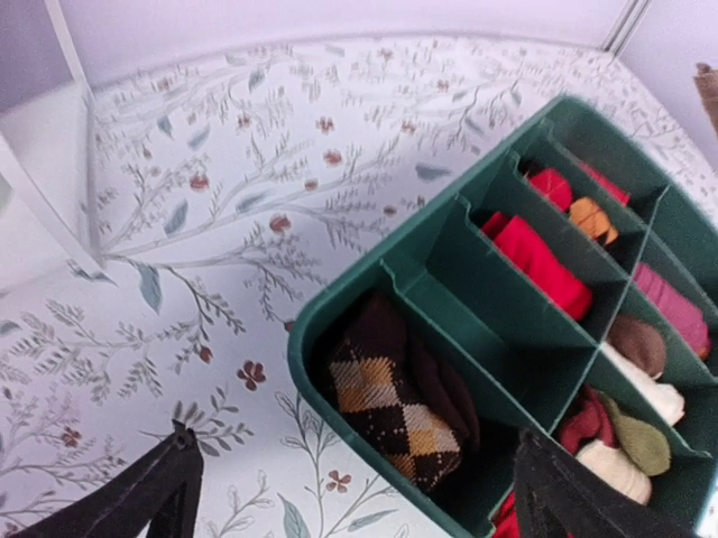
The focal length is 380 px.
1. What's the z-distance of the argyle sock at column 387, row 409 from the camera in cm? Answer in a sentence.
The range from the camera to the argyle sock at column 387, row 409 is 16.2 centimetres.
2. If you stretched a string from the surface at column 68, row 140 straight to the argyle sock at column 387, row 409, how long would it be in cm? Answer in a sentence.
In the real scene, the surface at column 68, row 140 and the argyle sock at column 387, row 409 are separated by 29.9 centimetres, point to point.
3. Can you tell how far the surface at column 98, row 205 is from the camera in cm? Answer in a sentence.
Seen from the camera, the surface at column 98, row 205 lies at a depth of 25.1 centimetres.
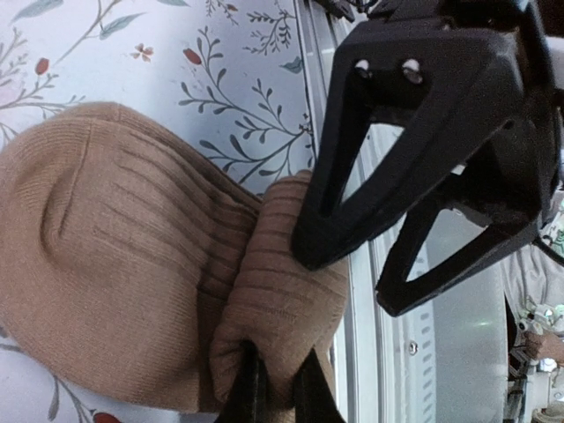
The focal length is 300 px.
4. What's the z-distance of the socks at column 114, row 264 from the camera in cm? Answer in a sentence.
The range from the camera to the socks at column 114, row 264 is 7.2 centimetres.
5. If you stretched a string from the surface at column 296, row 263 straight to the socks at column 114, row 264, how long would it be in cm? Answer in a sentence.
In the real scene, the surface at column 296, row 263 and the socks at column 114, row 264 are separated by 5.3 centimetres, point to point.
6. Can you tell how far the surface at column 325, row 264 is from the camera in cm? Answer in a sentence.
Seen from the camera, the surface at column 325, row 264 lies at a depth of 8.7 centimetres.
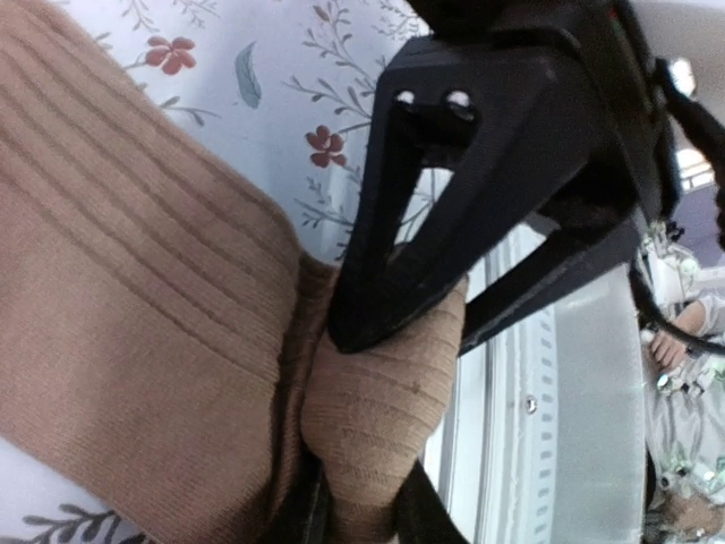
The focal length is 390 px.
7. What's the z-distance of the socks at column 125, row 295 from the camera in cm? Answer in a sentence.
The range from the camera to the socks at column 125, row 295 is 7.1 centimetres.
8. If you stretched a string from the socks at column 125, row 295 straight to the surface at column 668, row 197, how long would it be in cm? Answer in a sentence.
In the real scene, the socks at column 125, row 295 and the surface at column 668, row 197 are separated by 14.9 centimetres, point to point.
9. Can you tell how far the surface at column 116, row 525 is from the camera in cm? Answer in a sentence.
Seen from the camera, the surface at column 116, row 525 lies at a depth of 5.9 centimetres.
